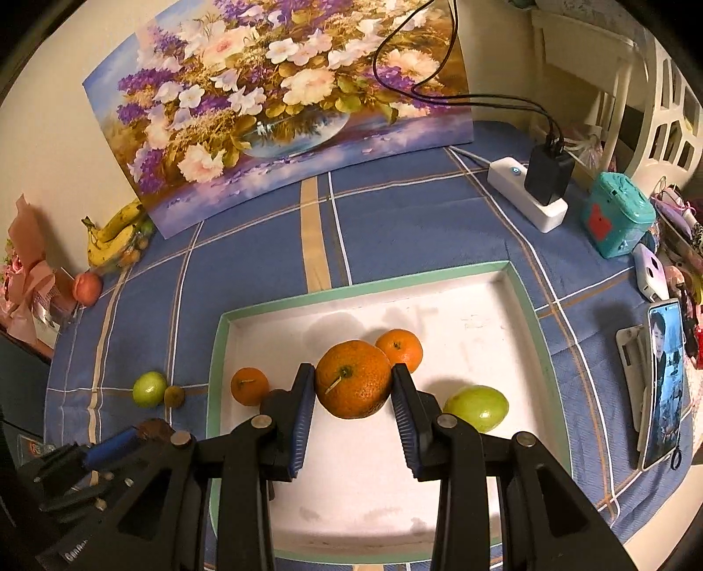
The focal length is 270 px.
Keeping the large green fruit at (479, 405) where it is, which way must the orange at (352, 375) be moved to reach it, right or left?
Right
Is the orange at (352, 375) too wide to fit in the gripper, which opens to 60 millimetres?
No
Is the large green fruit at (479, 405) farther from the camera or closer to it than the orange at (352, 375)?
Farther
